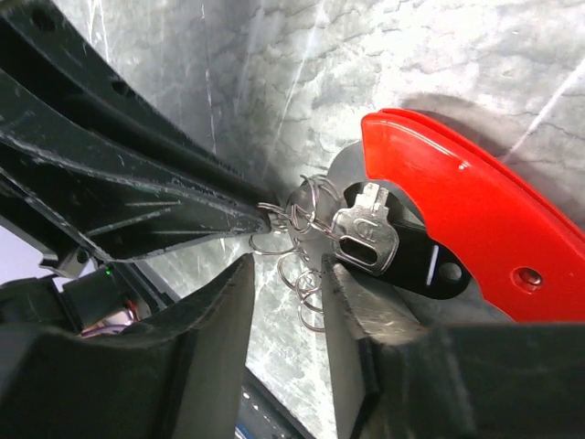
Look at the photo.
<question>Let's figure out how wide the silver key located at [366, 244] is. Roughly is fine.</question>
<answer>23 millimeters</answer>
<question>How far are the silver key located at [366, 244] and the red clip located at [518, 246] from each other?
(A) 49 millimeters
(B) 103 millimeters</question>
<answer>A</answer>
